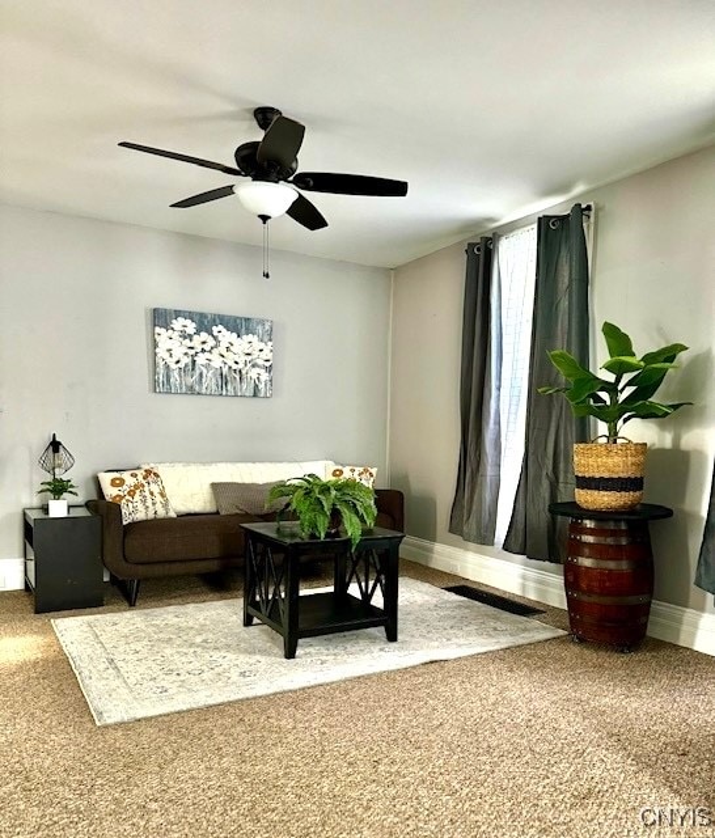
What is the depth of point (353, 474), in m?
5.26
